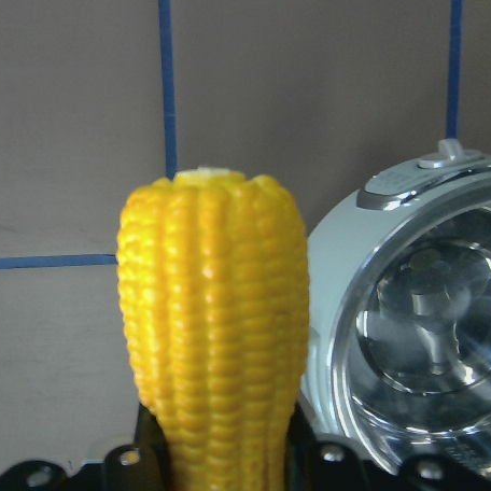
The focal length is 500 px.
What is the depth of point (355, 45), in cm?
41.4
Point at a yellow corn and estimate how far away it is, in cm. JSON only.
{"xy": [212, 251], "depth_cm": 11.4}
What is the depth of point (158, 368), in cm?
12.3
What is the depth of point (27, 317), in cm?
44.1
